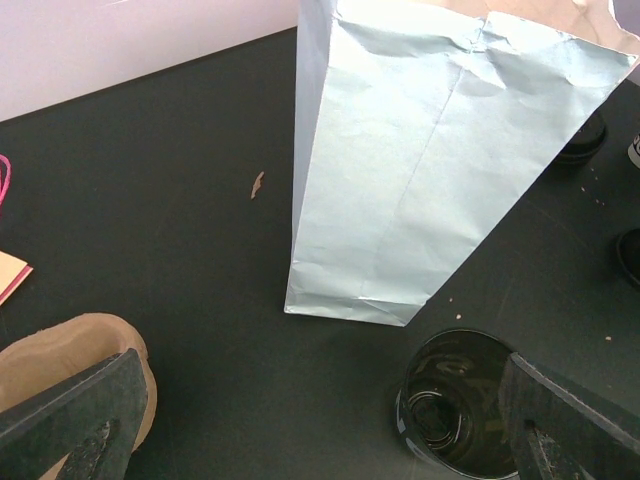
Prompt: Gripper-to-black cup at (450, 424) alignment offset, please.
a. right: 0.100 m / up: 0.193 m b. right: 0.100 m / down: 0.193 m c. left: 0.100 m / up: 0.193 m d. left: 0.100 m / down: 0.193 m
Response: b.

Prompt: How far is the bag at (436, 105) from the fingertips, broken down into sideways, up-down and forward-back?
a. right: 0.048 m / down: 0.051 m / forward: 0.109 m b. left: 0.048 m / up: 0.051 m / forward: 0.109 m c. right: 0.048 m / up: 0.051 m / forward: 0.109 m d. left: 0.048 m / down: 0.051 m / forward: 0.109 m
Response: c.

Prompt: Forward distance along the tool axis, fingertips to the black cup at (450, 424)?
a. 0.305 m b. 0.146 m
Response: b.

